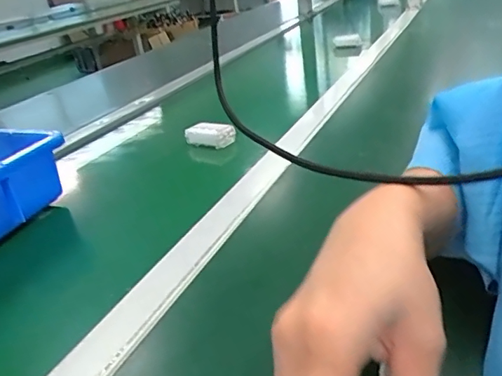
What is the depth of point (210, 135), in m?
0.635
